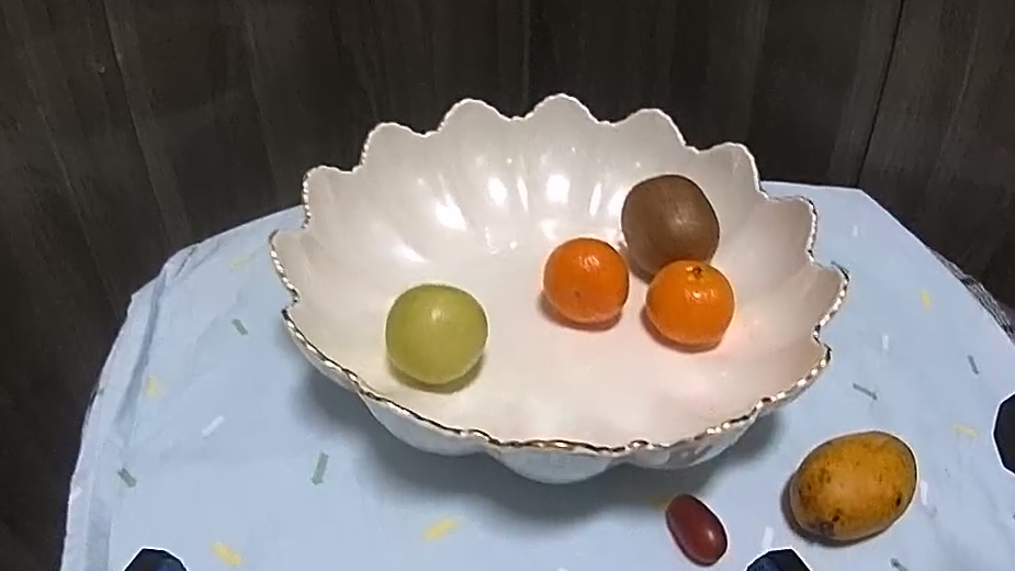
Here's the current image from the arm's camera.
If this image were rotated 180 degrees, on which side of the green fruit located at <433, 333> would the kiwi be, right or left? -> Left.
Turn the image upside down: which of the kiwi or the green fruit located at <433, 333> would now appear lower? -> The kiwi.
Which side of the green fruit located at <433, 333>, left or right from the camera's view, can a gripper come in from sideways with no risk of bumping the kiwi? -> Left.
